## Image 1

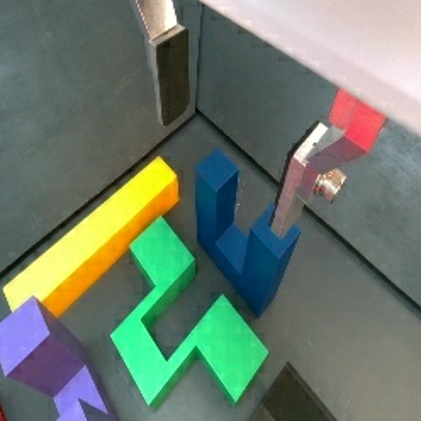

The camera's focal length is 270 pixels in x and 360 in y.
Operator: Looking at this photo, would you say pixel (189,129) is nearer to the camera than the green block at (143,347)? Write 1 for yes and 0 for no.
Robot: 0
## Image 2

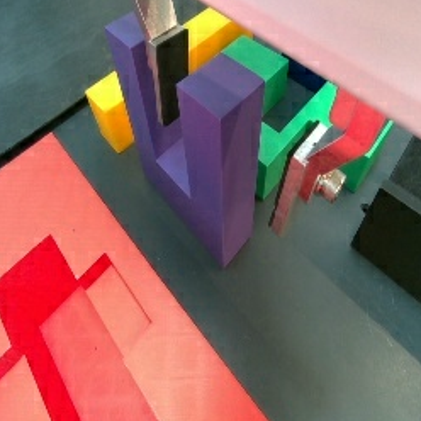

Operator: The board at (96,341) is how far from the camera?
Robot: 16.3 centimetres
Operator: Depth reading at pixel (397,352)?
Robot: 16.0 centimetres
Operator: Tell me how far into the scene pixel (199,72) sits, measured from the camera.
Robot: 14.0 centimetres
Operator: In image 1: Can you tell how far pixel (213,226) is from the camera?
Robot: 27.3 centimetres
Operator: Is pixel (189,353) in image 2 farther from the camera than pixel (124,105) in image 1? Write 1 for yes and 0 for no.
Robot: 0
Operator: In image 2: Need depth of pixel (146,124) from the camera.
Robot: 19.1 centimetres
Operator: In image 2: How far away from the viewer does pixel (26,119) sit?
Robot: 25.9 centimetres
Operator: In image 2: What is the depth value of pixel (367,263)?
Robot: 18.8 centimetres
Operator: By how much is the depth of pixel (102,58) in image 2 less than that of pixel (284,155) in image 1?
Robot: 4.7 centimetres
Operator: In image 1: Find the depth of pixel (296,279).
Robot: 30.9 centimetres
